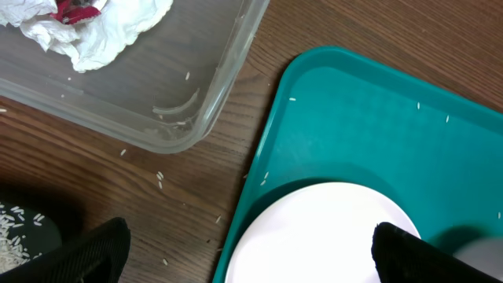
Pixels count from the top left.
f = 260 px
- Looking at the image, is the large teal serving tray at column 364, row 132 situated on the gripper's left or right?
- right
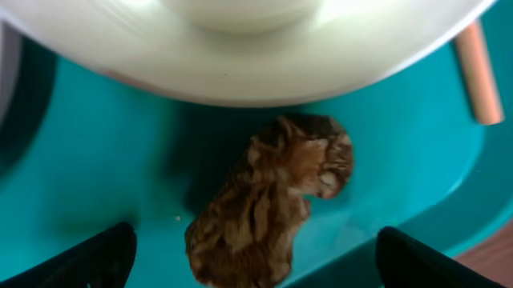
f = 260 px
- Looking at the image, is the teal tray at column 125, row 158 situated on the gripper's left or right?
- left
